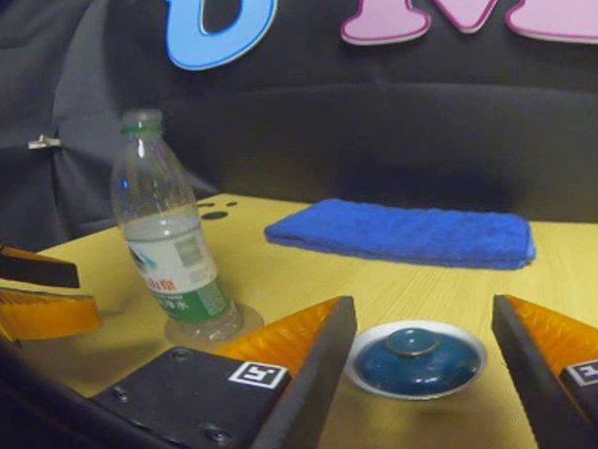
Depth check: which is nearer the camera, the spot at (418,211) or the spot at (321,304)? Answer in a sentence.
That's the spot at (321,304).
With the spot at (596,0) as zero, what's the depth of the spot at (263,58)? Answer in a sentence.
The gap is 0.32 m.
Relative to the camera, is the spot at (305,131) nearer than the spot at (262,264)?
Nope.
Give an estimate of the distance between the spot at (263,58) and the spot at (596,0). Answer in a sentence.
I'd say 0.51 m.
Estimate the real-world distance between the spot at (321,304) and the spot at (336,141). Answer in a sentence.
It's about 0.37 m.
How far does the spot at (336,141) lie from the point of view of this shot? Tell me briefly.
Looks like 0.47 m.
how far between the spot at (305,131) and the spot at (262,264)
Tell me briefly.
About 0.25 m.
